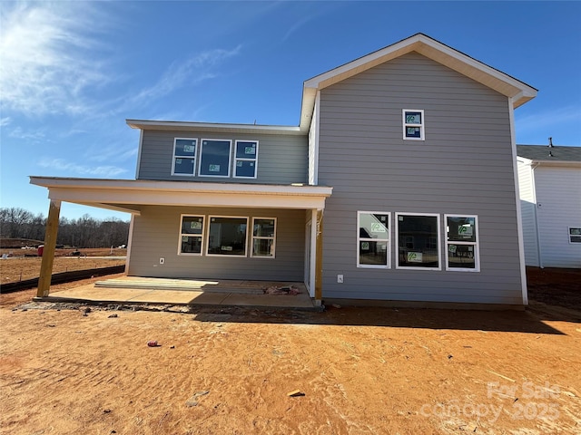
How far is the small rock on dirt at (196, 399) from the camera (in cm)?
271.3
